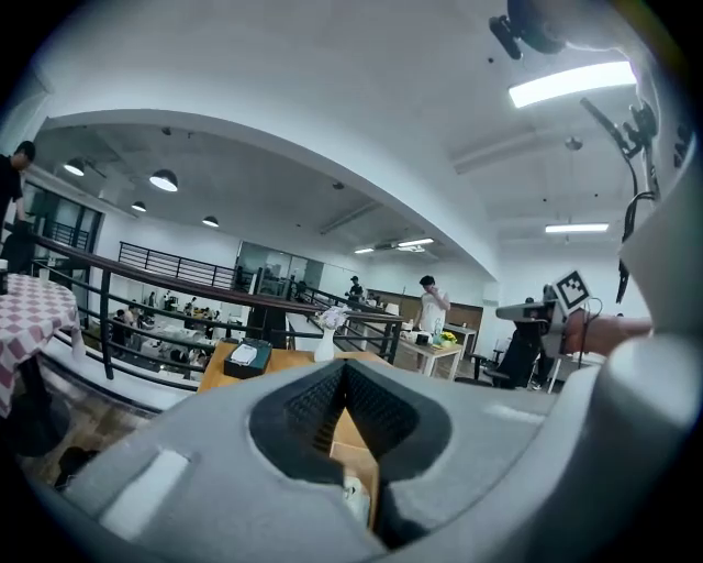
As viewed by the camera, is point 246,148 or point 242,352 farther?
point 246,148

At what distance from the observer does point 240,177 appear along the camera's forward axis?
3.374 meters

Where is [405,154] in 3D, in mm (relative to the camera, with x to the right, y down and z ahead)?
(672, -1480, 1649)

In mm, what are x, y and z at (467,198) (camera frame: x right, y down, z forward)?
(2117, -1443, 2442)

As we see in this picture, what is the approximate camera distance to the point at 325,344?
33.44 inches

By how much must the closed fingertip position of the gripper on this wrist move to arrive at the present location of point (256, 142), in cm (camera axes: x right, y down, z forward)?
(-74.5, -113.8, 88.5)

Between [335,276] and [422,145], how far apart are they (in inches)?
209.72

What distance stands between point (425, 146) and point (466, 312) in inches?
167.61

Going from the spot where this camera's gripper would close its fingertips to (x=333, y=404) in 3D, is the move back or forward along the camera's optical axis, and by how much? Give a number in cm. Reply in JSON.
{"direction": "back", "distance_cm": 2.3}

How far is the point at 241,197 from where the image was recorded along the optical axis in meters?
4.323

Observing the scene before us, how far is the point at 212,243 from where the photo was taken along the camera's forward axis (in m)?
4.865

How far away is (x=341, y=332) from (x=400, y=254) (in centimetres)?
393.1

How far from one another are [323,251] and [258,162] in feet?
12.722

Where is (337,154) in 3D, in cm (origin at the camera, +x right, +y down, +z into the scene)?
(-9.7, -104.5, 120.3)

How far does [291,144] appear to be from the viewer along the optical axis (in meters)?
1.033

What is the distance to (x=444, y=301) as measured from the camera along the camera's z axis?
2311 millimetres

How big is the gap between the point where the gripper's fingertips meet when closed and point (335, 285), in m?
6.534

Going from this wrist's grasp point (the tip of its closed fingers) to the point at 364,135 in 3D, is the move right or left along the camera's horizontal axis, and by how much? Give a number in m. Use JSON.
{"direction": "right", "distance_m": 0.139}

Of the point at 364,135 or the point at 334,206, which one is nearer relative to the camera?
the point at 364,135

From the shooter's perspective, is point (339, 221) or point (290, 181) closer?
point (290, 181)

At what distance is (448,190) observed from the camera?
2119mm

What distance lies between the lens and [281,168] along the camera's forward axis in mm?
3091

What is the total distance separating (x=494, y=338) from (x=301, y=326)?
5138mm

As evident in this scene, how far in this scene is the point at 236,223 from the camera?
15.876 ft

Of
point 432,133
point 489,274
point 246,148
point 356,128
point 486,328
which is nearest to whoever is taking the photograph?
point 356,128

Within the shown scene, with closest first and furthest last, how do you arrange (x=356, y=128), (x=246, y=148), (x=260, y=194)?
(x=356, y=128)
(x=246, y=148)
(x=260, y=194)

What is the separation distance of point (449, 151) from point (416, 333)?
2.833 meters
